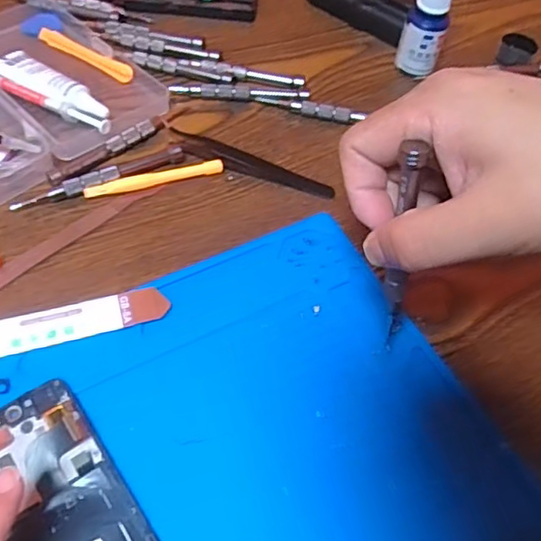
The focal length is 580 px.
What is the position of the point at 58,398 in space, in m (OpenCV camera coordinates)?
(-0.099, 0.059, 0.269)

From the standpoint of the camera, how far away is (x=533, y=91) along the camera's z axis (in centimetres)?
20.5

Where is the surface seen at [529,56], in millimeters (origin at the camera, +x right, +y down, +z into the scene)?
(200, -165, 445)

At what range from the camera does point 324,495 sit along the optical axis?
0.257 metres

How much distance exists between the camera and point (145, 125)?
0.371m

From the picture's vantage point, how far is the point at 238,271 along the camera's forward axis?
1.049 ft

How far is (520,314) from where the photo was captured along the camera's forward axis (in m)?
0.315

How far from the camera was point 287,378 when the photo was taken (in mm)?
287

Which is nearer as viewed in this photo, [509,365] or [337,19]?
[509,365]

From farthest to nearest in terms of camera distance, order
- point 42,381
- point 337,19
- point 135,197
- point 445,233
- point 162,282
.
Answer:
point 337,19, point 135,197, point 162,282, point 42,381, point 445,233

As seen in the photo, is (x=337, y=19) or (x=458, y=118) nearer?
(x=458, y=118)

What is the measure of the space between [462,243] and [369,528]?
0.430ft

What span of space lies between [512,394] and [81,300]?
0.227m

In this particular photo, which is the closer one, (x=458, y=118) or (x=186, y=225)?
(x=458, y=118)

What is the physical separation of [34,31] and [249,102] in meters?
0.168

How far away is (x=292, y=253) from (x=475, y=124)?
14.3 centimetres

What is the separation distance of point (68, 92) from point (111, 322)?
0.161m

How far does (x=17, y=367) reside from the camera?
0.280m

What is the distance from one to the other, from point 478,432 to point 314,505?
0.286 feet

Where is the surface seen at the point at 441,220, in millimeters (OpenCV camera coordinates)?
(62, -18, 210)

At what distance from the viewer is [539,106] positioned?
7.88 inches

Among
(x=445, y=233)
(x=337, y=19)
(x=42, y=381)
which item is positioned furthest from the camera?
(x=337, y=19)

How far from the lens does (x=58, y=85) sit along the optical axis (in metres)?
0.368
